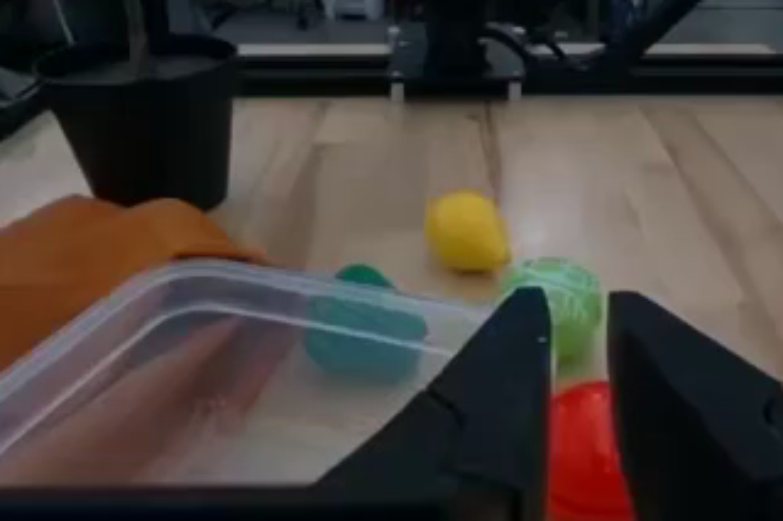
<question>Suppose the image were accidentally flipped horizontally. Would the red ball then show up to the right or left of the yellow toy lemon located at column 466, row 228?</question>
<answer>Left.</answer>
<question>Between the claim that the yellow toy lemon is further left than the red ball and the claim that the red ball is further left than the yellow toy lemon, which is correct, the second claim or the first claim?</question>
<answer>The first claim.</answer>
<question>When rendering a z-buffer whose values increase with distance from the camera, which has the larger value, the red ball or the yellow toy lemon?</question>
<answer>The yellow toy lemon.</answer>
